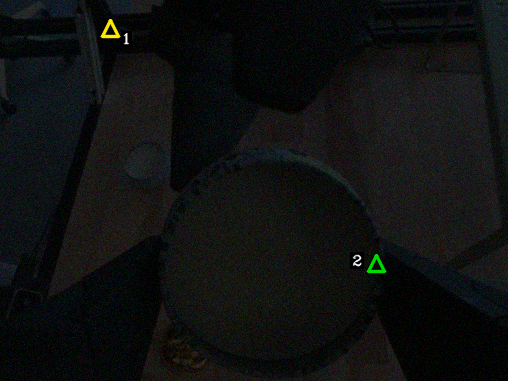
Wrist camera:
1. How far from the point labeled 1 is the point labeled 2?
around 59.1 centimetres
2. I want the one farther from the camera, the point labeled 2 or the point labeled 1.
the point labeled 1
